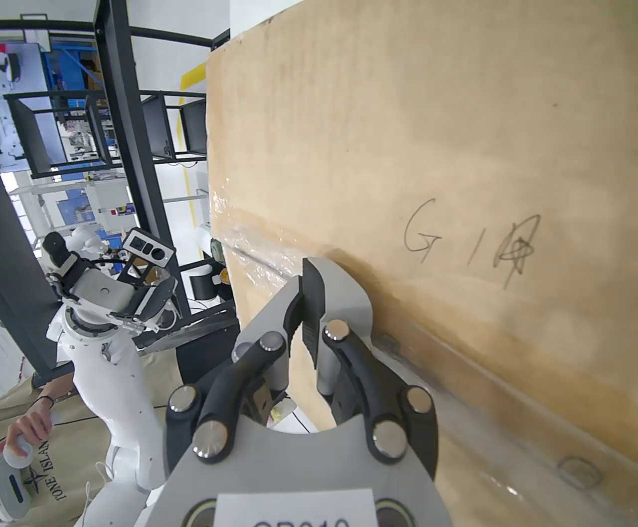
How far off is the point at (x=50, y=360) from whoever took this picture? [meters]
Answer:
around 0.500 meters
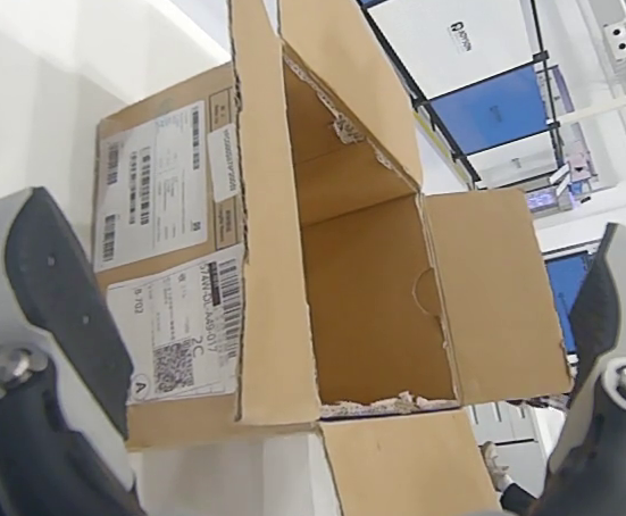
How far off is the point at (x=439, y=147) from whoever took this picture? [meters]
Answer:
around 4.579 meters
